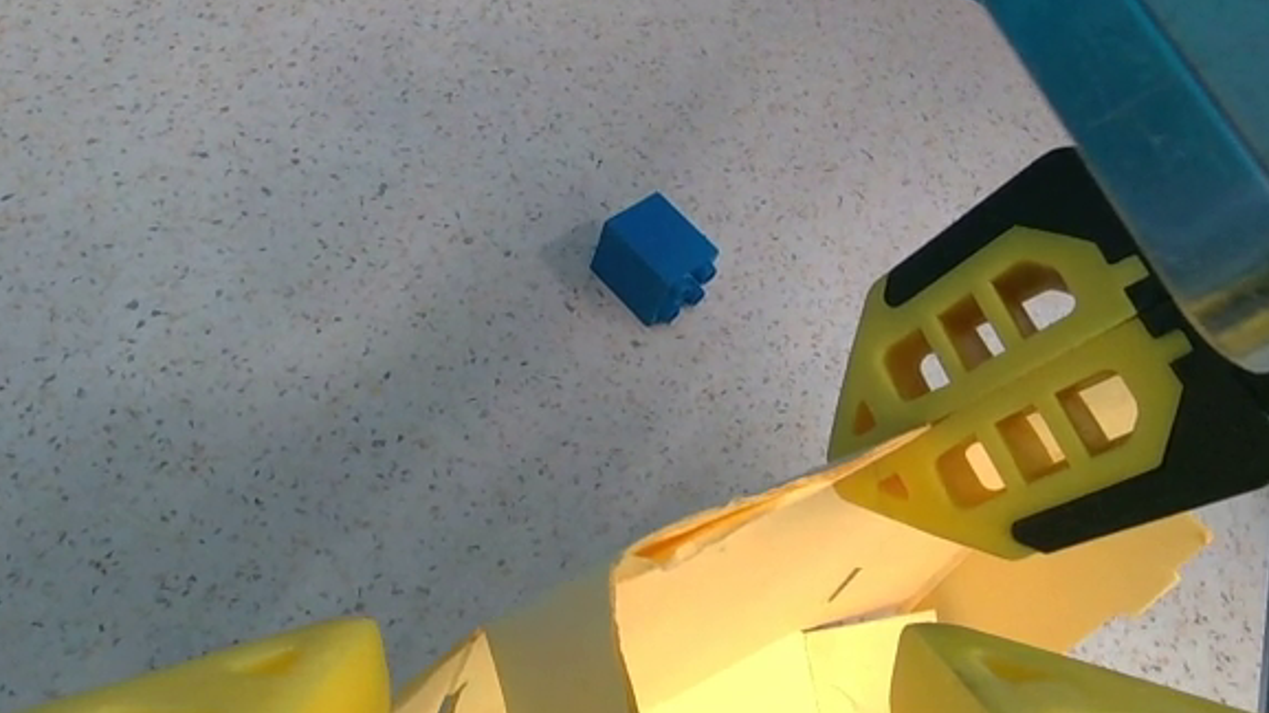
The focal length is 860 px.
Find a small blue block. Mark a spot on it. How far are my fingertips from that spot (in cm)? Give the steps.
Where the fingertips would meet: pixel (638, 665), depth ≈ 9.3 cm
Small blue block: pixel (654, 258), depth ≈ 34.5 cm
Ahead = object depth − fingertip depth = 34.5 − 9.3 = 25.2 cm
Right of the fingertips ≈ 1.0 cm
Down from the fingertips ≈ -7.1 cm
Distance = √(ahead² + right² + down²) = √(25.2² + 1.0² + (-7.1)²) = 26.2 cm
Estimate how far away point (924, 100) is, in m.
0.50
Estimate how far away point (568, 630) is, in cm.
10.6
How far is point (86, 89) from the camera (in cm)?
36.1
